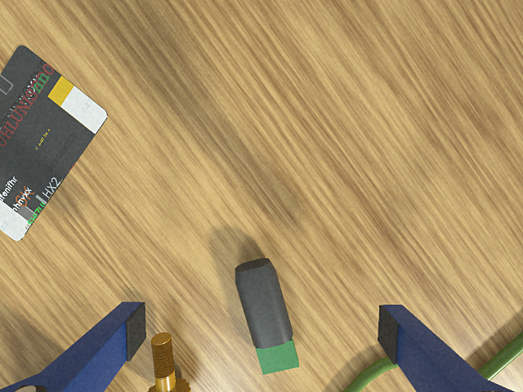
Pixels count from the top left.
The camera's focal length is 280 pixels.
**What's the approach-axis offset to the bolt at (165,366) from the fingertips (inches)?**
0.7 inches

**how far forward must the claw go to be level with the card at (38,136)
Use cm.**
3.2 centimeters

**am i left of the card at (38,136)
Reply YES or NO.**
NO

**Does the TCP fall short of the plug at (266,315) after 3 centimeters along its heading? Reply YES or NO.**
NO

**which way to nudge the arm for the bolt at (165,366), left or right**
left

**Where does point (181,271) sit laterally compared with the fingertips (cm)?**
left: 4.3 centimeters

